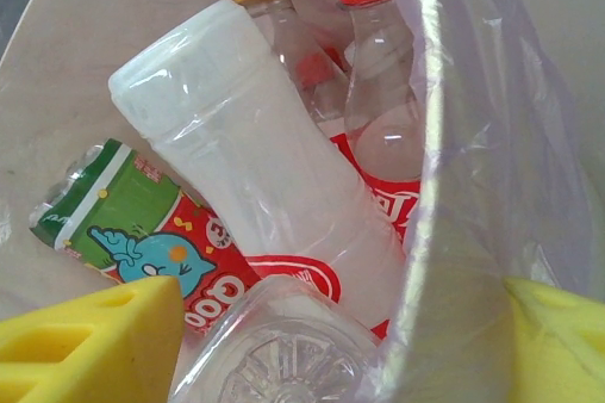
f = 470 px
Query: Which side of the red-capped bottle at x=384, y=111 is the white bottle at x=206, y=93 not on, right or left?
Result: right
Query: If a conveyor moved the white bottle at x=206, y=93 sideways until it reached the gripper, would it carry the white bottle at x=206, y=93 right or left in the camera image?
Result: right
